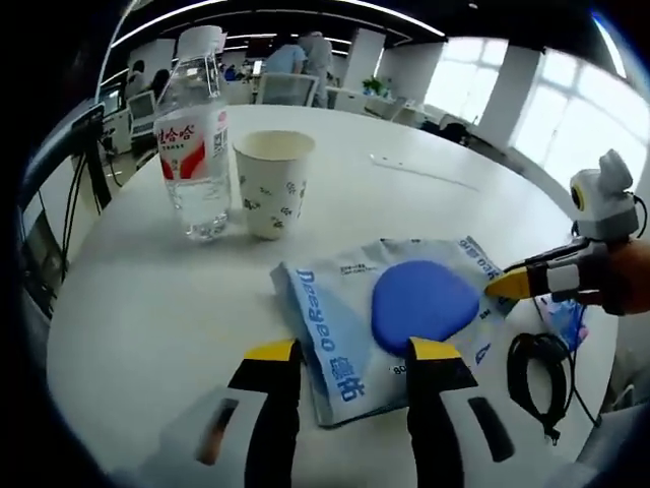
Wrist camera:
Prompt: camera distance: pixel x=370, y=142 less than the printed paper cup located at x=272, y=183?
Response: No.

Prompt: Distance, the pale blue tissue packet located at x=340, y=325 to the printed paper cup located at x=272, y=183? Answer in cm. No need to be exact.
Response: 11 centimetres or so.

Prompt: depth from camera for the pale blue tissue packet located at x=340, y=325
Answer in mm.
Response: Roughly 132 millimetres from the viewpoint.

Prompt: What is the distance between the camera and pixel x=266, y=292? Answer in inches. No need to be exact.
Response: 6 inches.

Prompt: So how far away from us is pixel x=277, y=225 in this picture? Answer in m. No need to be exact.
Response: The depth is 0.17 metres.

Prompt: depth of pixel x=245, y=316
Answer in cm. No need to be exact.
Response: It's about 13 centimetres away.

